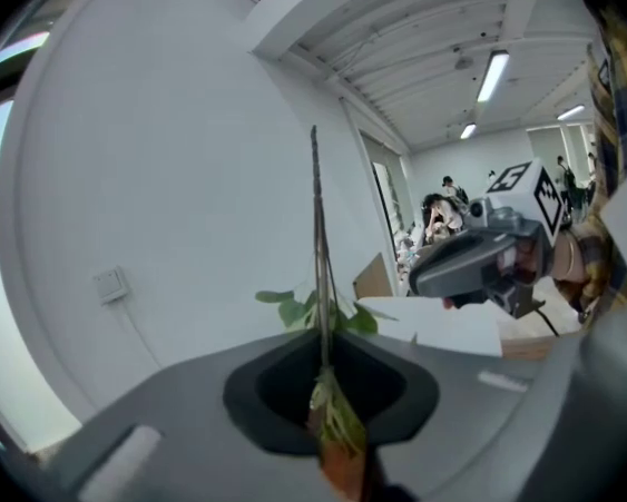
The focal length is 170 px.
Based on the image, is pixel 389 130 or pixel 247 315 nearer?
pixel 247 315

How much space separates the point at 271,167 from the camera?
759mm

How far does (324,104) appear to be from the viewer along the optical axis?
47.91 inches

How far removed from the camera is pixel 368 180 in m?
1.675

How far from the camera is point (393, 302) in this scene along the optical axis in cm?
74.6

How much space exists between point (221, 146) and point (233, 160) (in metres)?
0.080

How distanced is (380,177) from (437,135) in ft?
10.895

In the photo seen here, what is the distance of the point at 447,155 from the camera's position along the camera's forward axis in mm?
3759

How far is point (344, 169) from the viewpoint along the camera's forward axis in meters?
1.312

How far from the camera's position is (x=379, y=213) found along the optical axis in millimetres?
1746

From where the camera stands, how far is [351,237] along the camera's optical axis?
1.246m

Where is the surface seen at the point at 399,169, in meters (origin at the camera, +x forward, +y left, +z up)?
(3.993, -2.328, 2.218)

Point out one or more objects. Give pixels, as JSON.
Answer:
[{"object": "white socket", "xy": [111, 285]}]

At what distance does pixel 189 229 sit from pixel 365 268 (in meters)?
1.203

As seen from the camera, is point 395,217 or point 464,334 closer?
point 464,334

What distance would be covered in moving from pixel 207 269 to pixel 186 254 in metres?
0.089

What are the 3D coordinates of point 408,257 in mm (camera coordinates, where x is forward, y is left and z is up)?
(2580, -1581, -116)

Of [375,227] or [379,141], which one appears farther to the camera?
[379,141]
